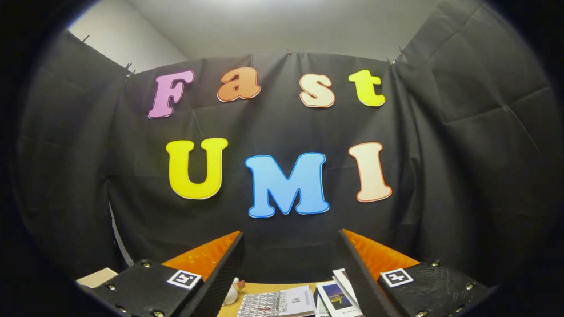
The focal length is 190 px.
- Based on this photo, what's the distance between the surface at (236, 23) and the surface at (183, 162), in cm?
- approx. 226.0 cm
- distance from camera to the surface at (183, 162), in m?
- approx. 0.827 m
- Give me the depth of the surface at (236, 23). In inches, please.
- approx. 69.8 in
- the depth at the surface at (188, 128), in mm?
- approx. 869 mm
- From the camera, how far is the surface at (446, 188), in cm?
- approx. 50.8 cm
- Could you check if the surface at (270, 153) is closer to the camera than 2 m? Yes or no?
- yes
